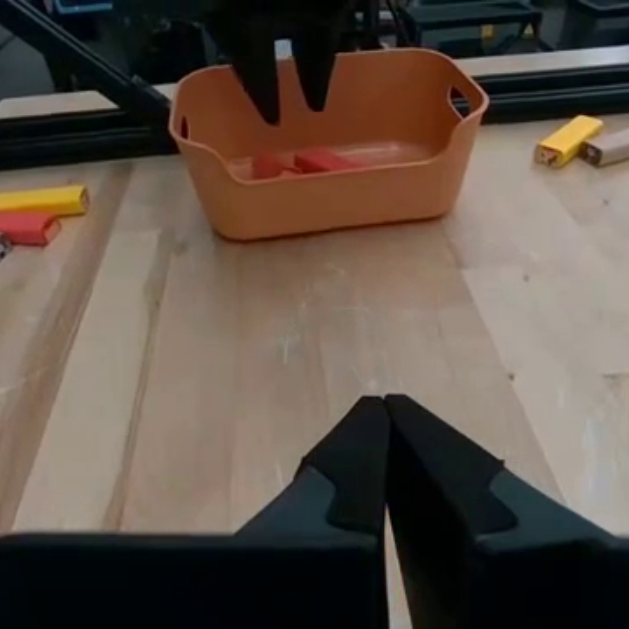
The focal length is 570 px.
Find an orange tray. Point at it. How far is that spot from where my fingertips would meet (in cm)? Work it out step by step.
Where the fingertips would meet: pixel (388, 415), depth ≈ 10.9 cm
Orange tray: pixel (331, 182), depth ≈ 35.5 cm
Forward = object depth − fingertip depth = 35.5 − 10.9 = 24.6 cm
Right of the fingertips ≈ -1.2 cm
Down from the fingertips ≈ -10.4 cm
Total distance = √(forward² + right² + down²) = √(24.6² + (-1.2)² + (-10.4)²) = 26.7 cm
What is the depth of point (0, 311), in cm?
34.8
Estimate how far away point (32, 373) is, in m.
0.31
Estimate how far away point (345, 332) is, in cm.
31.8
